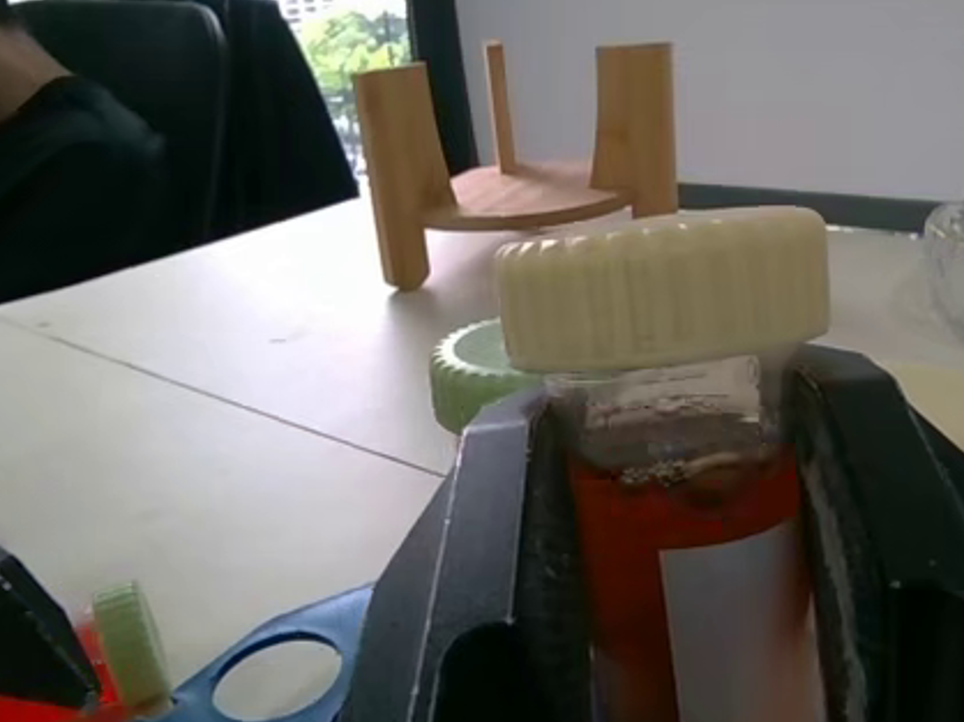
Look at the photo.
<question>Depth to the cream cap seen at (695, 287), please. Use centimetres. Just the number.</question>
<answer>7.9</answer>
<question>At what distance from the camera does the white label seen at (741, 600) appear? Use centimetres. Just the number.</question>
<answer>8.7</answer>
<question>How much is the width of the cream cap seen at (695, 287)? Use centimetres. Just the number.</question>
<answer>1.3</answer>
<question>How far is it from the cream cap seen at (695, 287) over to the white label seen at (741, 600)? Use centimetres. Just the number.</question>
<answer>3.1</answer>
